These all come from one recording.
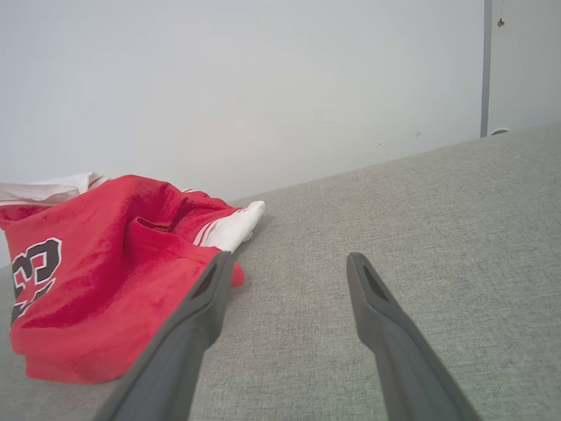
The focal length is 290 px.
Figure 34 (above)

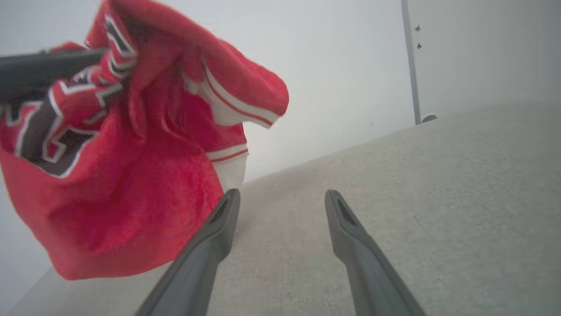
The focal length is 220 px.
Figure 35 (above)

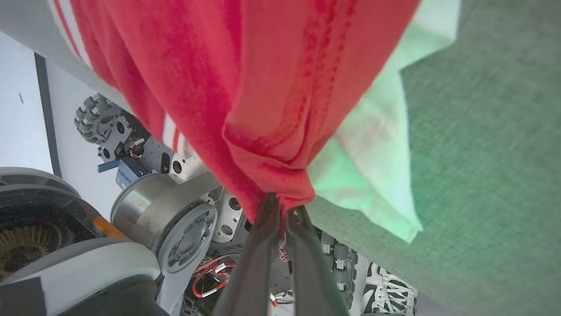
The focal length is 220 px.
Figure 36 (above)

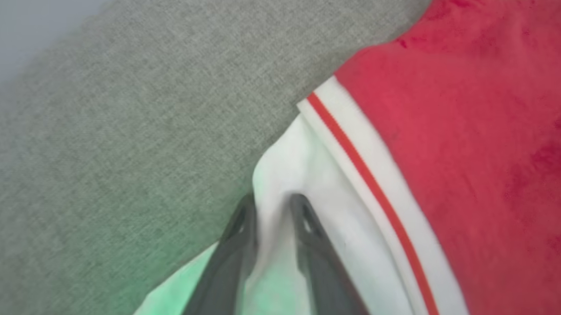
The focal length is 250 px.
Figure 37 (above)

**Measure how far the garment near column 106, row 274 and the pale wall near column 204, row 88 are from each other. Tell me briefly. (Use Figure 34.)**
roughly 36.4 cm

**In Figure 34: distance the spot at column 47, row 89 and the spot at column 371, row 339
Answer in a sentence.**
I get 66.2 cm.

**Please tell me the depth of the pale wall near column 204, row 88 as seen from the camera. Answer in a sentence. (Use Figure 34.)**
Its depth is about 48.8 cm.

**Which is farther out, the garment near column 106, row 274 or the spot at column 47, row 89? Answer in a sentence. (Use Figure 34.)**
That would be the spot at column 47, row 89.

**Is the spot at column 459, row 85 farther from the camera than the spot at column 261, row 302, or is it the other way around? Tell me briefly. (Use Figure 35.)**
The spot at column 459, row 85, I'd say.

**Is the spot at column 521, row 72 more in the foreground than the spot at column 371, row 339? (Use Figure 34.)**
no

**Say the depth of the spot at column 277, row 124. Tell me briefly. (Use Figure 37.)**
Looks like 10.5 cm.

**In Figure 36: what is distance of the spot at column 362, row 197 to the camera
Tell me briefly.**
Looks like 9.4 cm.

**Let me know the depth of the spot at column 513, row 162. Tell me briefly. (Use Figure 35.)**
Roughly 22.2 cm.

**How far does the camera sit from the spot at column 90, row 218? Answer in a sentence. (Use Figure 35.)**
I'd say 15.0 cm.

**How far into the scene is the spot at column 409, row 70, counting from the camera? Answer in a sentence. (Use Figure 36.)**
The spot at column 409, row 70 sits about 6.4 cm away.

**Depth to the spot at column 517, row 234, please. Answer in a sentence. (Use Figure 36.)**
It's about 6.9 cm away.

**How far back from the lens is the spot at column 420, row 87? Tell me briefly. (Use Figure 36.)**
Roughly 6.4 cm.

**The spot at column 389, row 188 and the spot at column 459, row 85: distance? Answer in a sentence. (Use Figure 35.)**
My estimate is 49.5 cm.

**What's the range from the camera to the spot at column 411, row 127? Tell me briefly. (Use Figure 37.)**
Roughly 10.0 cm.

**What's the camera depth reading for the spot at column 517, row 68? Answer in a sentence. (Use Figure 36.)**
The spot at column 517, row 68 sits about 5.2 cm away.

